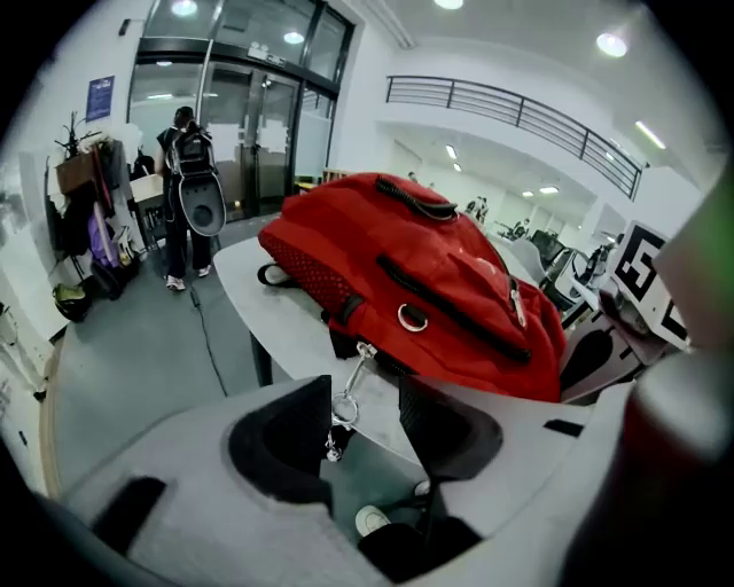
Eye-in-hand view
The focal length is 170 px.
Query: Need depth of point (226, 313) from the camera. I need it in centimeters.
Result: ~105.3 cm.
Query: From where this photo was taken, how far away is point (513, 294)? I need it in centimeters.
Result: ~16.8 cm.
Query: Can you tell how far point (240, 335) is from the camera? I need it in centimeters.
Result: ~95.4 cm.
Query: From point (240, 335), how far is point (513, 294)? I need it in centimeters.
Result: ~128.1 cm.
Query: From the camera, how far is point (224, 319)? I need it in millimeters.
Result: ~1010 mm.
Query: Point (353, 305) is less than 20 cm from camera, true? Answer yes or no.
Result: Yes.
